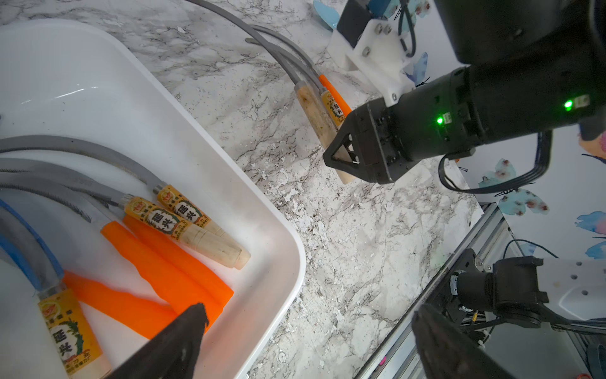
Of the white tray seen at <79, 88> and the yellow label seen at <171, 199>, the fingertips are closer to the yellow label.
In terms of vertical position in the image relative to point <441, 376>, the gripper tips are further up.
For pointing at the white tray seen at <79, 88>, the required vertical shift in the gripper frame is up.
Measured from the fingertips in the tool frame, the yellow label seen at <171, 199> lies 6.1 inches to the left, 1.2 inches down and 6.1 inches forward.
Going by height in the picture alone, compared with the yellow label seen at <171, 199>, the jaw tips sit lower.
